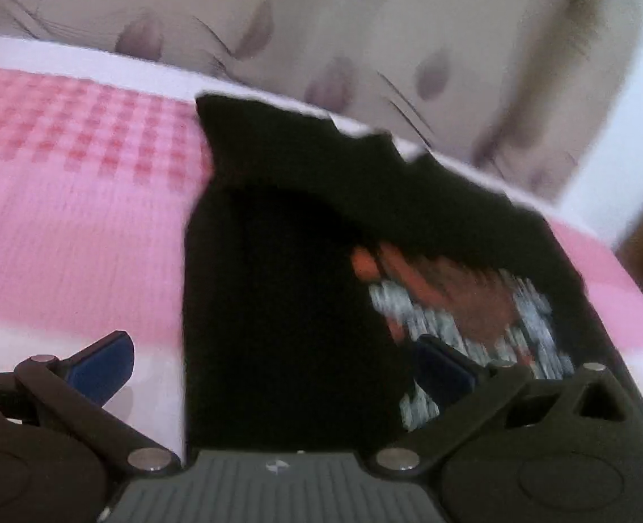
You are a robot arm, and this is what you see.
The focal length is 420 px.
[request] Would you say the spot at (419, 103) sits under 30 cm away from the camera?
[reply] no
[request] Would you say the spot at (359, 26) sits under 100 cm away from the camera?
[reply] yes
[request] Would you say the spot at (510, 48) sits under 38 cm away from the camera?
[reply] no
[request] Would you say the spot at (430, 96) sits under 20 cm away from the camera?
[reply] no
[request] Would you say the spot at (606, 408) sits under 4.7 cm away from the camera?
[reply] no
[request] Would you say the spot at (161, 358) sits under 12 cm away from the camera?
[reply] no
